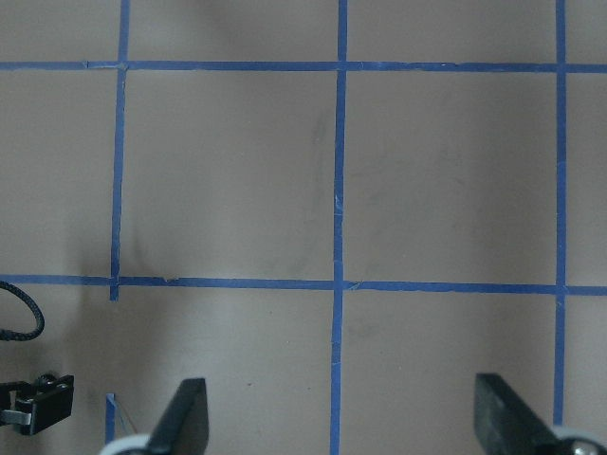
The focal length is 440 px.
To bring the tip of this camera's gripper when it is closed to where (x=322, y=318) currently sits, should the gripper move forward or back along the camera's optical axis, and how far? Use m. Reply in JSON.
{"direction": "forward", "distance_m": 0.319}

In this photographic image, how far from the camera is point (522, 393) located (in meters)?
0.472

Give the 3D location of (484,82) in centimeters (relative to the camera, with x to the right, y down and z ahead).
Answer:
(19.3, -15.7, 47.7)

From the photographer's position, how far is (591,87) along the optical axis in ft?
1.555

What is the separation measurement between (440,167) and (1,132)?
489mm

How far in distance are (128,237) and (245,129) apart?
175 mm

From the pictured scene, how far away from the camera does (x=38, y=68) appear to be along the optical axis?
19.38 inches

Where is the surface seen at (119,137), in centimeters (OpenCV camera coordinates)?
(-20.5, -9.9, 48.8)

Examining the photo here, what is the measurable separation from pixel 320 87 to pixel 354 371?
311 mm

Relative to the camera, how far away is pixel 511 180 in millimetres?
475

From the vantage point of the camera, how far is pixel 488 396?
13.4 cm

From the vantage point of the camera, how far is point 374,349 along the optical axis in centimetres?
47.7

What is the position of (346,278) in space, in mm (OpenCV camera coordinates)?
(45, 55, 479)

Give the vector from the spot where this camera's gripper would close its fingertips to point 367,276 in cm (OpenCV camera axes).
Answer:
(5.5, -0.5, 31.8)

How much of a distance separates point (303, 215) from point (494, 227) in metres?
0.206

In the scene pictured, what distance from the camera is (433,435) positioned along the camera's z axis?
47.4cm

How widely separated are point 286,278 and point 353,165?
0.143 m

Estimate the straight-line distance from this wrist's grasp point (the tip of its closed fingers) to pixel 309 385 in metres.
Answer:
0.338

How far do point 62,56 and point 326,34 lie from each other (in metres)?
0.296

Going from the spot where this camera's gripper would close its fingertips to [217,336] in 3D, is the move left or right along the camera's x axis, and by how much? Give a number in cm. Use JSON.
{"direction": "left", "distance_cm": 10.8}

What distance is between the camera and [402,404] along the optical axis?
1.560ft

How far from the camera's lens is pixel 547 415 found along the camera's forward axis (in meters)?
0.471
